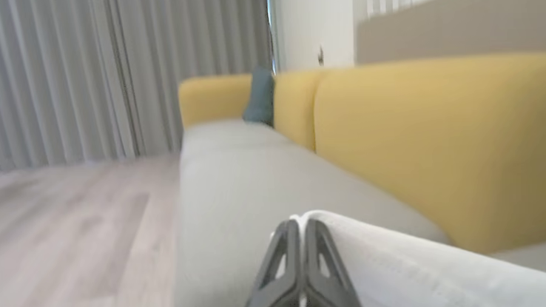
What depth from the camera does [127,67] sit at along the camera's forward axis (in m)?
3.569

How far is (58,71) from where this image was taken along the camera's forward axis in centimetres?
344.4

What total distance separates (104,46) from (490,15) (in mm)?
3304

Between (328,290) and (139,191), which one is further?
(139,191)

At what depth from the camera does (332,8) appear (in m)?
2.155

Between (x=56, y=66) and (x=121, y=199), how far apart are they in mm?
1835

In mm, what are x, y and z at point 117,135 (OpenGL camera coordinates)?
(-1490, 160, -3621)

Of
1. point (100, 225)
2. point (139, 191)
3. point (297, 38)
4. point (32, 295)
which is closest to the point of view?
point (32, 295)

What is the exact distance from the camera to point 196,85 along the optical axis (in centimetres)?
287.7

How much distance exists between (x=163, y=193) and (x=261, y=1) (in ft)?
7.583

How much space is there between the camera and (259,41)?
149.83 inches

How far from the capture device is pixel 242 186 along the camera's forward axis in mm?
1059

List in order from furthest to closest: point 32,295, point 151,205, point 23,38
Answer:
1. point 23,38
2. point 151,205
3. point 32,295

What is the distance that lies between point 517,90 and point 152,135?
3470mm

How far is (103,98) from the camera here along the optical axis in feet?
11.658

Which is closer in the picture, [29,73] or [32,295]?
[32,295]

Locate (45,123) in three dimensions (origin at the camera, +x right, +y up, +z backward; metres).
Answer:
(-2.081, 0.269, -3.484)

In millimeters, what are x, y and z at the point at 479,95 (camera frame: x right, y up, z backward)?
(405, 115, -694)

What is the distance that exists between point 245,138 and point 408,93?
115.3 centimetres

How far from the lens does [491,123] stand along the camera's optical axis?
25.92 inches

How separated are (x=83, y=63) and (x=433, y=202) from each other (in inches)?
137.47

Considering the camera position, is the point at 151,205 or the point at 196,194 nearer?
the point at 196,194

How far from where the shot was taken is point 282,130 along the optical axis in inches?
89.92
